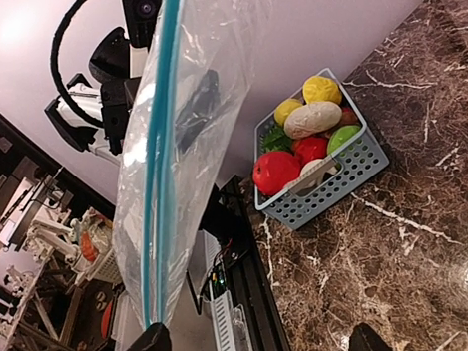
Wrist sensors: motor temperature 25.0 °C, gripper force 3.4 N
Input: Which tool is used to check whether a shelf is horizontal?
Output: A spirit level
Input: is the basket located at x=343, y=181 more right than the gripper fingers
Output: Yes.
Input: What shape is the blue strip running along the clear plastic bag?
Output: It is a long, narrow, slightly curved band.
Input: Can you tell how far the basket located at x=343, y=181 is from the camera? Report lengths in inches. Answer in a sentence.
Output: The camera sees the basket located at x=343, y=181 at a depth of 19.5 inches.
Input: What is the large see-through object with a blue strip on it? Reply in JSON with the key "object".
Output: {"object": "clear plastic zip bag"}
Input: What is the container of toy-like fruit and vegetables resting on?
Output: A brown marbled surface
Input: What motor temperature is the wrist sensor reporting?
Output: 25.0 °C
